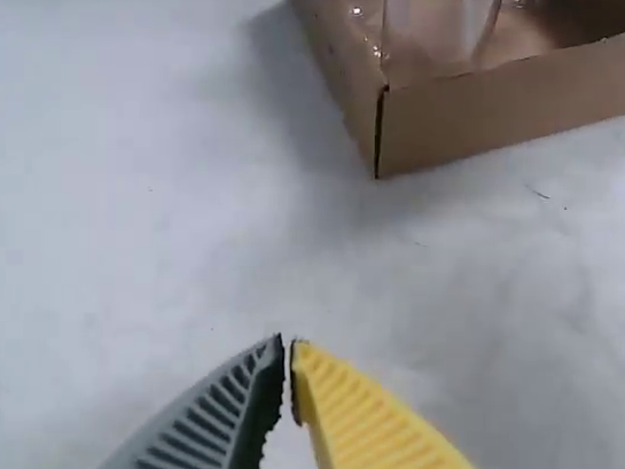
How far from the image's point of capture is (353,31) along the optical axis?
0.683ft

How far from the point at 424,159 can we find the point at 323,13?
82mm

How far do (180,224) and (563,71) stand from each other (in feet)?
0.56

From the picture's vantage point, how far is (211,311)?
0.20 meters

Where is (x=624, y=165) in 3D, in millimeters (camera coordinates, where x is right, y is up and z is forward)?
(141, 31, 234)

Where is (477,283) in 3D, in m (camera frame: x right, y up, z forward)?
(0.066, -0.020, 0.205)

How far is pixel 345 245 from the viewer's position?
0.717ft

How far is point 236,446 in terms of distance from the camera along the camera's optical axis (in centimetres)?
9.1

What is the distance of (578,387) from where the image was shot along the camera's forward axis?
0.586 ft

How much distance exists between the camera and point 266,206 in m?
0.23

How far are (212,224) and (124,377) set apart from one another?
2.88 inches

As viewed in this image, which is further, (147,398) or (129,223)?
(129,223)

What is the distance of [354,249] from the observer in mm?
217

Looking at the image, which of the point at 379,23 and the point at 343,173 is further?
the point at 379,23

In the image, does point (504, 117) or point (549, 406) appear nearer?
point (549, 406)

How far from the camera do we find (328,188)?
9.32 inches

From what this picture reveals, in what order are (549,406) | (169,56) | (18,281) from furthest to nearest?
(169,56) → (18,281) → (549,406)

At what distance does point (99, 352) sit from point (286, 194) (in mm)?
101

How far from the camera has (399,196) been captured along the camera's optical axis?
231 mm

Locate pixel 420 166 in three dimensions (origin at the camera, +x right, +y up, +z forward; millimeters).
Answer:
(48, 30, 233)

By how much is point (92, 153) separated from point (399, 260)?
15.9 cm

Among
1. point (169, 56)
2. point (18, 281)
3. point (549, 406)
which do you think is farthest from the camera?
point (169, 56)

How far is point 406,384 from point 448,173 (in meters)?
0.10
